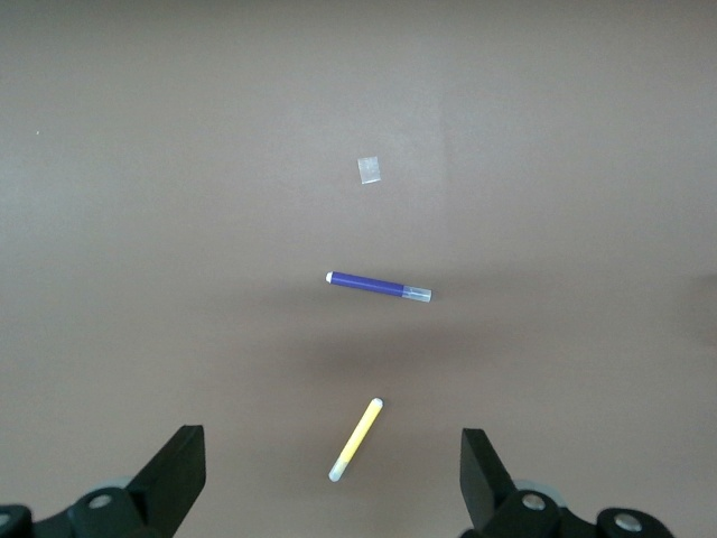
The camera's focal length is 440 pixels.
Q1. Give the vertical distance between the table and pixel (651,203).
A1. Measured up from the table, pixel (651,203) is at 0.0 cm.

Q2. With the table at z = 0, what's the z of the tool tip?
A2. The fingertips are 39.0 cm off the table.

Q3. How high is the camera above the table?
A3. The camera is 54.1 cm above the table.

